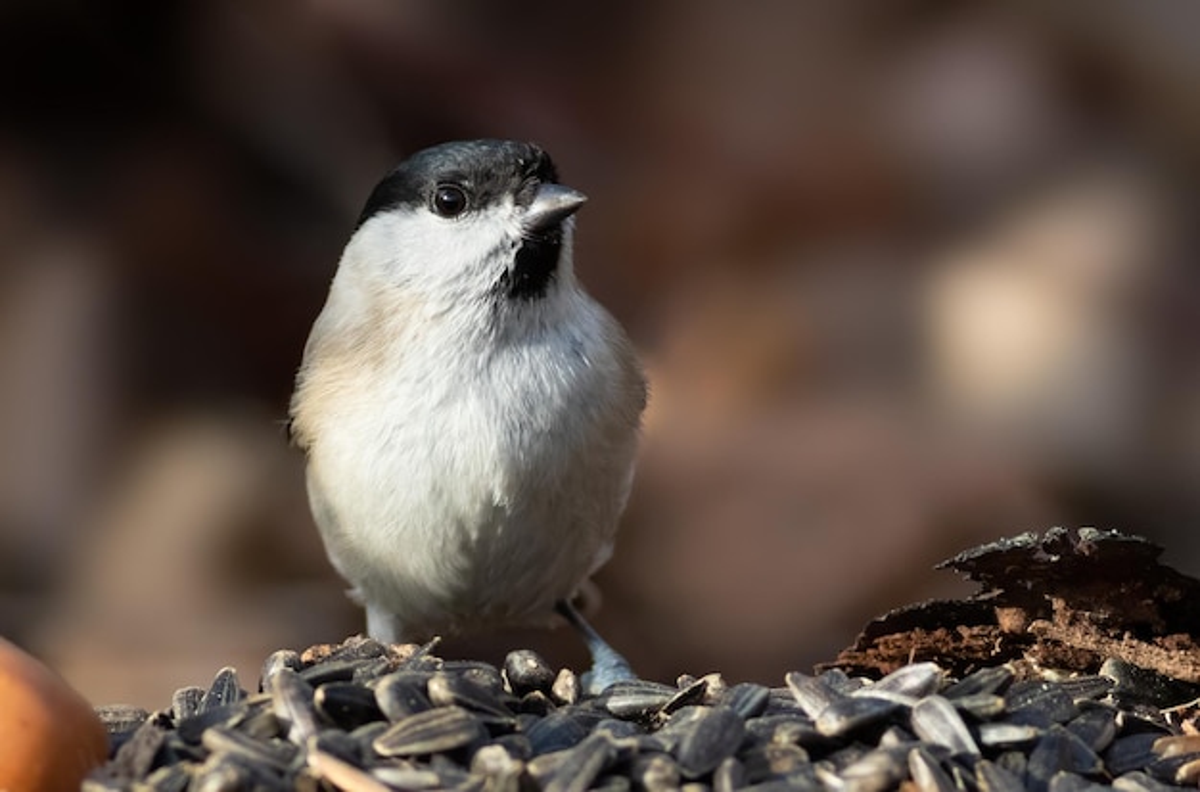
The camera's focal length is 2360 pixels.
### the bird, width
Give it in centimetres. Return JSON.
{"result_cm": 4.6}

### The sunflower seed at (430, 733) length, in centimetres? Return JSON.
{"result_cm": 1.1}

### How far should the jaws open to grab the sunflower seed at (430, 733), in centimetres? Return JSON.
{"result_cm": 0.4}

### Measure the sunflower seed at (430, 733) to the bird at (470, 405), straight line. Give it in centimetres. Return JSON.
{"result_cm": 6.9}

